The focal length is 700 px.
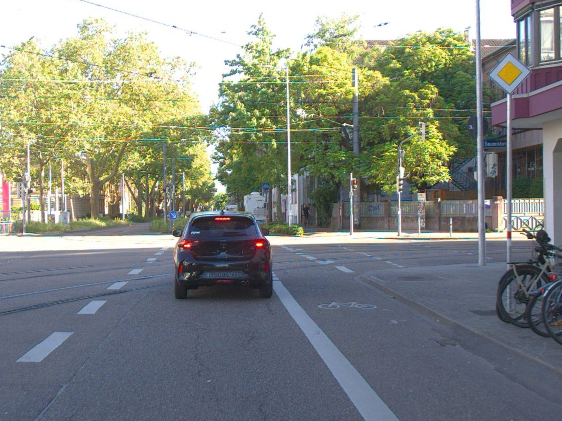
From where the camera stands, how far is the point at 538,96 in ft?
53.4

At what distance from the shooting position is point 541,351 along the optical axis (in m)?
7.16

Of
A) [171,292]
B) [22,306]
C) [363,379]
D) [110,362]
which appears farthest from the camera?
[171,292]

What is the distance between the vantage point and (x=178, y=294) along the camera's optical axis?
37.5 feet

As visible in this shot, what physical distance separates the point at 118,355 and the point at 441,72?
53638 mm

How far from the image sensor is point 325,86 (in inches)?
1849

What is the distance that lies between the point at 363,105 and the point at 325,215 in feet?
27.1

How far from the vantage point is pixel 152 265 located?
19.3 m

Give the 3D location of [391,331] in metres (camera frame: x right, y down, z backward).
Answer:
(1.36, 1.43, -8.81)

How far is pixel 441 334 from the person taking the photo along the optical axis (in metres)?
8.79

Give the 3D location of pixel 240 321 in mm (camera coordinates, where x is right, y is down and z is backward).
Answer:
(-546, 1441, -9530)

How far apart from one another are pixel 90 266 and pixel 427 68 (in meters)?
43.8

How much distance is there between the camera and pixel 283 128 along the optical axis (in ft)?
153

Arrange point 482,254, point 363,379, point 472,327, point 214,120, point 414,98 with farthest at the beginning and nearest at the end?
point 214,120 > point 414,98 > point 482,254 > point 472,327 > point 363,379

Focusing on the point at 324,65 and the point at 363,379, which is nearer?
the point at 363,379

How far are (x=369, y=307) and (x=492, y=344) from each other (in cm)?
330

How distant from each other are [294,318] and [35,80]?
50.8m

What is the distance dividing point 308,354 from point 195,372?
1.43 metres

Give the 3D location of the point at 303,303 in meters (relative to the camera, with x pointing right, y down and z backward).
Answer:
(0.35, 1.43, -11.37)

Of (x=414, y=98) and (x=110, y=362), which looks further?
(x=414, y=98)

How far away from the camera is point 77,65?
72467 millimetres

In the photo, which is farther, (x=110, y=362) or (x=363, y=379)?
(x=110, y=362)

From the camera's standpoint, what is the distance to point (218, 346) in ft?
25.6
